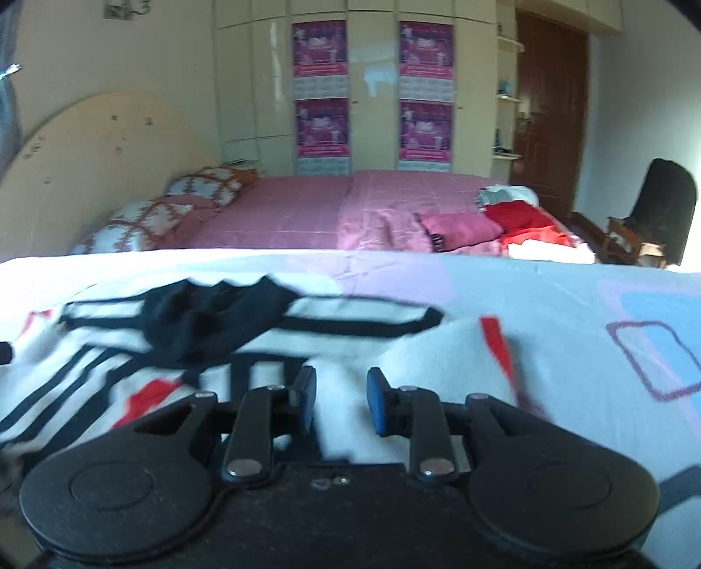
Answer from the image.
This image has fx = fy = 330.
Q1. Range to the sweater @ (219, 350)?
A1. 0.24 metres

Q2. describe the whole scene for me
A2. a black two-fingered gripper is at the bottom of the view, in front of a crumpled garment with dark and white stripes and some red, lying on a light patterned cloth. behind it is a bed with pink covers, patterned pillows and a pile of red and white fabric. further back there are cream cabinets with pink posters, a brown door and a dark chair on the right.

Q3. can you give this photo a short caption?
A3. a black gripper faces a rumpled striped garment on a pale cloth, with a pink bed behind it.

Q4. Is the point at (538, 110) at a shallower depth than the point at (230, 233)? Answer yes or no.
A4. no

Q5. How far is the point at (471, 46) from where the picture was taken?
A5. 1.68 metres

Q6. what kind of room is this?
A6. a bedroom

